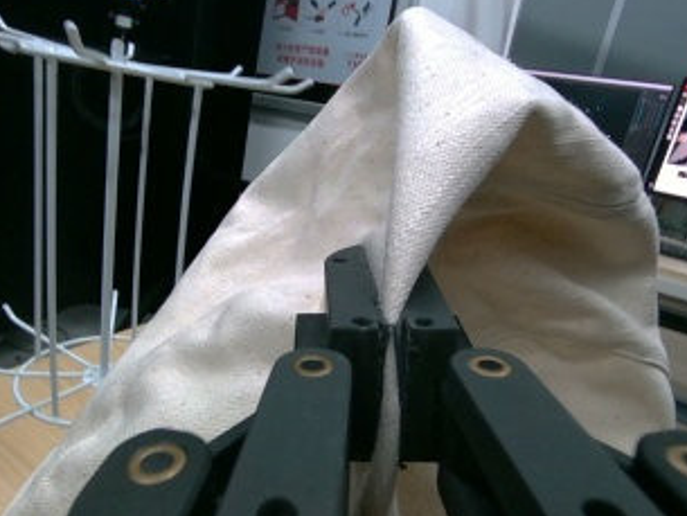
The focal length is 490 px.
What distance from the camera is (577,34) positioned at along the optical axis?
5.755 ft

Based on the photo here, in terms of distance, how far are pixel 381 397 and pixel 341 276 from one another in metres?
0.03

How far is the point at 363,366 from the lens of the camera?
0.266 ft

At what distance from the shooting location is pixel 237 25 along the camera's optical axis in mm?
1525

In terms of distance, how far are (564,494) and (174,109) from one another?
155.0 centimetres

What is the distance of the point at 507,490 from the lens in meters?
0.05

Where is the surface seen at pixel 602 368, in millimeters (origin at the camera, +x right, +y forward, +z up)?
(82, 157, -35)

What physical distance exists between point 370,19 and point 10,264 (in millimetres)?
1228

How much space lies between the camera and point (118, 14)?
50.55 inches

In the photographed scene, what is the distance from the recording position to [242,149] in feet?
5.04

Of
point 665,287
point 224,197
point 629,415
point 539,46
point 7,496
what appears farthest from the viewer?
point 539,46

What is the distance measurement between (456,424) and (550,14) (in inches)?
81.22

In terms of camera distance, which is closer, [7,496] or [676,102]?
[7,496]

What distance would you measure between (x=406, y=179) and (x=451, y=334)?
0.03 m

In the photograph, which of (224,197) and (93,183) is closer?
(93,183)

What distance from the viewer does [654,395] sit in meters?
0.15

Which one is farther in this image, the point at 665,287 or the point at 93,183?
the point at 93,183

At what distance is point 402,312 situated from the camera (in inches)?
3.37

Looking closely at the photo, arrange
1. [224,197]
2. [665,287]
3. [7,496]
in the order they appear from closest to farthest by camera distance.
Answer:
[7,496], [665,287], [224,197]

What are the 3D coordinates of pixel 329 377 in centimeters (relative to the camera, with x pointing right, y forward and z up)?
(-0.2, 6.9, -1.7)

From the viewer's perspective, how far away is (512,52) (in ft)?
6.08

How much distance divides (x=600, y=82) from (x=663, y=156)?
0.968 ft

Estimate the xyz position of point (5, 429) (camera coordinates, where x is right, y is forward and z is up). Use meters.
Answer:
(-0.369, 0.520, -0.187)
